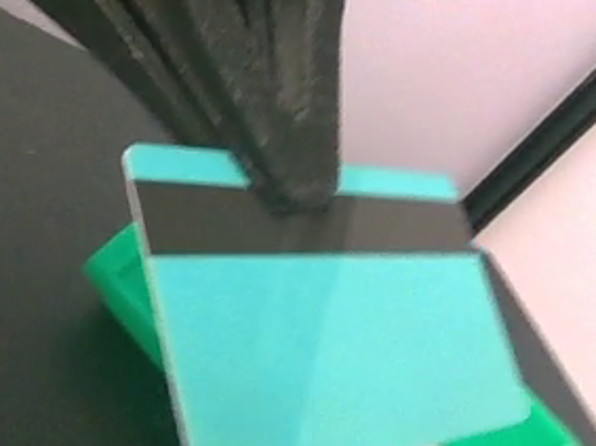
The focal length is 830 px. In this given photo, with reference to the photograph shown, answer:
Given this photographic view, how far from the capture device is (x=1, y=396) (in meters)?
0.33

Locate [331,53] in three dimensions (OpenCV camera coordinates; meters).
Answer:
(0.006, -0.031, 0.151)

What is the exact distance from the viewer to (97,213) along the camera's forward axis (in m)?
0.48

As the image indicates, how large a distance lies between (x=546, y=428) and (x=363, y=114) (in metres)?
0.41

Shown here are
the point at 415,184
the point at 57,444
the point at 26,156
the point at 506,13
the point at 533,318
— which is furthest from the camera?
the point at 533,318

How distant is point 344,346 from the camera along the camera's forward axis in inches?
5.42

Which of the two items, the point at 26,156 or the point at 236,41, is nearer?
the point at 236,41

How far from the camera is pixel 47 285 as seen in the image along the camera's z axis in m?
0.40

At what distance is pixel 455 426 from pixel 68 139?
0.42 meters

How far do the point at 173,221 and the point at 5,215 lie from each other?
0.33 metres

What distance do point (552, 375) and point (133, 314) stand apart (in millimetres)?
484

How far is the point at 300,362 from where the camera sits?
0.428ft

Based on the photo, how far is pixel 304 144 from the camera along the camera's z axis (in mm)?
140

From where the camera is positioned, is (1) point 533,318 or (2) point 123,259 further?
(1) point 533,318

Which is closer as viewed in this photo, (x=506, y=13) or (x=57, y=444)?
(x=57, y=444)

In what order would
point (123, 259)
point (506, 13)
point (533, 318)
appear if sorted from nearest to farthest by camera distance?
point (123, 259) → point (506, 13) → point (533, 318)

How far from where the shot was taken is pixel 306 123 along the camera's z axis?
5.61 inches

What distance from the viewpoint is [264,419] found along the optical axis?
0.399 feet

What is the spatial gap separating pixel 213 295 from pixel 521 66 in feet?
2.49

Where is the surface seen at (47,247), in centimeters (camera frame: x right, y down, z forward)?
(-13.1, 1.3, 42.3)

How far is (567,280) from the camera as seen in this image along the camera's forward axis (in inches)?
33.52

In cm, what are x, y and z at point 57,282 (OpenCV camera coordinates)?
(-12.1, 3.0, 40.8)

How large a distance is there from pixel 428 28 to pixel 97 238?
0.43m
